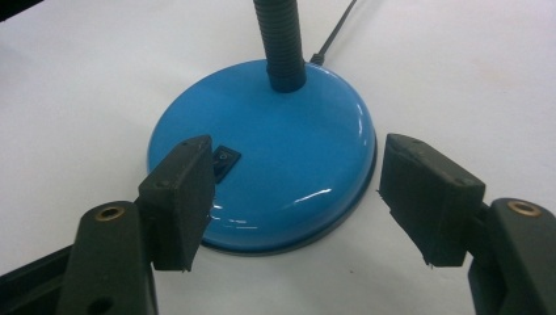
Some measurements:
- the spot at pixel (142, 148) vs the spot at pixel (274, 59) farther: spot at pixel (142, 148)
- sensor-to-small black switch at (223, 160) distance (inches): 6.1
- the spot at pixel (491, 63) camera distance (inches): 8.2
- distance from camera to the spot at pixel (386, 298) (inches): 5.0
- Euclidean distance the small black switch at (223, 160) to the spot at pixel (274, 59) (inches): 2.6
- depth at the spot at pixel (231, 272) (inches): 5.7
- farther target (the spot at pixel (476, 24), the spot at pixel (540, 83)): spot at pixel (476, 24)
